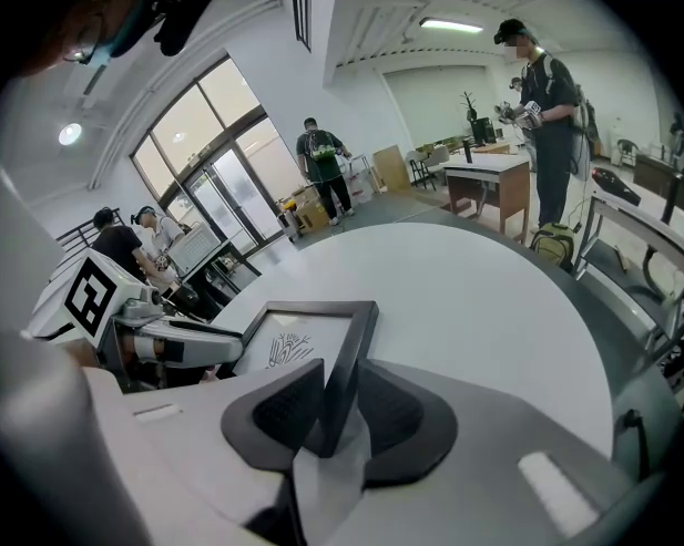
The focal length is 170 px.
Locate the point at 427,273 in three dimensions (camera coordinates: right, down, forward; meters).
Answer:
(0.082, 0.000, 0.151)

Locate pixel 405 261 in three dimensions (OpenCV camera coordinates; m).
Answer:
(0.069, -0.012, 0.177)

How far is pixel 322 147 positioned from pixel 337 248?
7.635ft

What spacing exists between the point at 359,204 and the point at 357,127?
5.067 ft

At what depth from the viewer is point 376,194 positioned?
3055 mm

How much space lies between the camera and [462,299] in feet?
0.371

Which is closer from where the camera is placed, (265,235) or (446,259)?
(446,259)

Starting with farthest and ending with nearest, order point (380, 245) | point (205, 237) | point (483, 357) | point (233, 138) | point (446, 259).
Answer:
1. point (233, 138)
2. point (205, 237)
3. point (380, 245)
4. point (446, 259)
5. point (483, 357)

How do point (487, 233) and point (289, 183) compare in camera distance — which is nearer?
point (487, 233)

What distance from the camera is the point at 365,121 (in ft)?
8.355

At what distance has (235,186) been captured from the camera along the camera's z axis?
119.49 inches

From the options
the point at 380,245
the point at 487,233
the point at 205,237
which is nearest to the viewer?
the point at 380,245

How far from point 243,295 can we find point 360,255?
9.73 inches

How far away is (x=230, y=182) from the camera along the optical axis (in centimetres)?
295.8

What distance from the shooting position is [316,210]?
2.743m

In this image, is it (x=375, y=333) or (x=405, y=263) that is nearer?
(x=375, y=333)

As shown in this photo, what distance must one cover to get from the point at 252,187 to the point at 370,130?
2.715 metres

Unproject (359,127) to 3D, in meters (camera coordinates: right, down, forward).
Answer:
(0.350, -2.785, 2.606)

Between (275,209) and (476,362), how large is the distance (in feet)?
13.138

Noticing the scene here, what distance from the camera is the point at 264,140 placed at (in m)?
2.683

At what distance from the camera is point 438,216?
143.6cm

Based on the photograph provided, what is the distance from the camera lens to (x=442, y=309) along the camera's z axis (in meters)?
0.116

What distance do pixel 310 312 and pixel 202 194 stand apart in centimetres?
453.6
